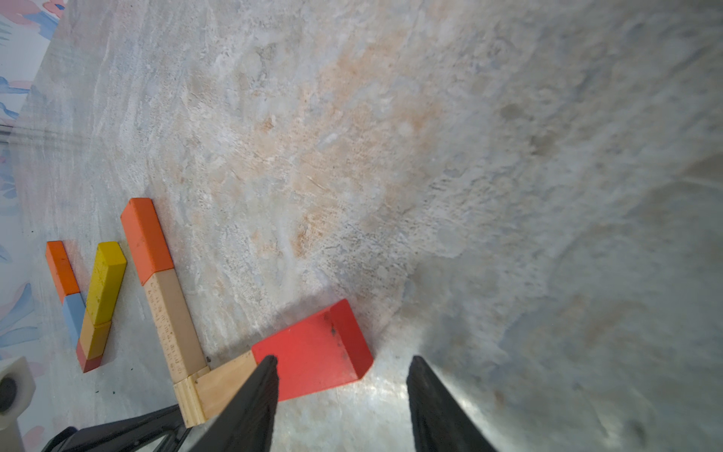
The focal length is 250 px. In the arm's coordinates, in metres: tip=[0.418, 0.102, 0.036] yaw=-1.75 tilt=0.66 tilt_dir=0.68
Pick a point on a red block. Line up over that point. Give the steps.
Red block: pixel (313, 352)
Going straight down, the gripper lands at: (361, 354)
Offset right in the picture: about -0.022 m
Offset up in the picture: about -0.003 m
Picture right, in the arm's axes = (cos(yaw), sin(yaw)) = (cos(-1.75), sin(-1.75)) = (-0.178, -0.984)
Picture up, in the arm's axes = (-sin(yaw), cos(yaw)) = (0.984, -0.178)
Move = offset right * picture right + offset up * picture up = -0.022 * (-0.178, -0.984) + (-0.003) * (0.984, -0.178) = (0.001, 0.022) m
New position = tip + move = (0.418, 0.102) + (0.001, 0.022) = (0.419, 0.124) m
Length of the move = sqrt(0.001^2 + 0.022^2) = 0.022 m
Lined up before moving (within 0.02 m)? 0.022 >= 0.02, so no
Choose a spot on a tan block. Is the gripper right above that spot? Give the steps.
Tan block: pixel (224, 381)
Going straight down, the gripper lands at: (361, 354)
Offset right in the picture: about -0.093 m
Offset up in the picture: about -0.041 m
Picture right, in the arm's axes = (cos(yaw), sin(yaw)) = (cos(-1.75), sin(-1.75)) = (-0.178, -0.984)
Picture up, in the arm's axes = (-sin(yaw), cos(yaw)) = (0.984, -0.178)
Move = offset right * picture right + offset up * picture up = -0.093 * (-0.178, -0.984) + (-0.041) * (0.984, -0.178) = (-0.024, 0.099) m
New position = tip + move = (0.418, 0.102) + (-0.024, 0.099) = (0.394, 0.201) m
Length of the move = sqrt((-0.024)^2 + 0.099^2) = 0.102 m
Lined up (within 0.02 m)? 0.102 >= 0.02, so no
